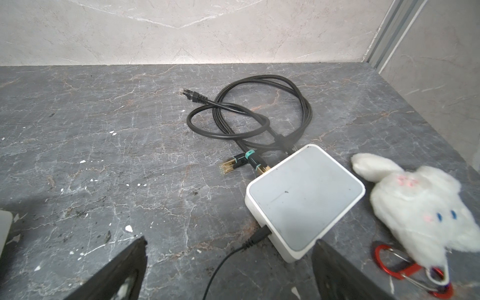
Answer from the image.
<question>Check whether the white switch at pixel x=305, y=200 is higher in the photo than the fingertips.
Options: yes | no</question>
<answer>yes</answer>
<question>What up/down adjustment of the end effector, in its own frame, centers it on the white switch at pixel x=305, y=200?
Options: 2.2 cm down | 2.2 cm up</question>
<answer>2.2 cm down</answer>
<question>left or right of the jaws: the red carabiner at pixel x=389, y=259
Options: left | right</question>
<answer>right</answer>
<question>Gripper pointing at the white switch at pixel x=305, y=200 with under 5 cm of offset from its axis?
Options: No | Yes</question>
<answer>No</answer>
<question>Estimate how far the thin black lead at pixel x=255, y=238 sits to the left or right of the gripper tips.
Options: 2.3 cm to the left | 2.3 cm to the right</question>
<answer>2.3 cm to the right</answer>
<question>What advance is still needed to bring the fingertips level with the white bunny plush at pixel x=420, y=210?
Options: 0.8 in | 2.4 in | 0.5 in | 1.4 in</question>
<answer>1.4 in</answer>
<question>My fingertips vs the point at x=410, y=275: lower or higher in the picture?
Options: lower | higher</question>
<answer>higher</answer>
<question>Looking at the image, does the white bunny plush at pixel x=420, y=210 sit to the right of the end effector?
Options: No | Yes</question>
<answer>Yes</answer>
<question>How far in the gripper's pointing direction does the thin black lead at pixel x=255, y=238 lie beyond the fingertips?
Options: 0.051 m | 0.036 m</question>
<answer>0.036 m</answer>
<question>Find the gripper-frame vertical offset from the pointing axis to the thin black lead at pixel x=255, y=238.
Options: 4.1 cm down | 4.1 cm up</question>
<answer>4.1 cm down</answer>
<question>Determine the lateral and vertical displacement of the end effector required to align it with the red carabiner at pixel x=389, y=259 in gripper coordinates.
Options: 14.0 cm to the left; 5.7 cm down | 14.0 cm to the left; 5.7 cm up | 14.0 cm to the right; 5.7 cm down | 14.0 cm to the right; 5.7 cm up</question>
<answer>14.0 cm to the right; 5.7 cm down</answer>
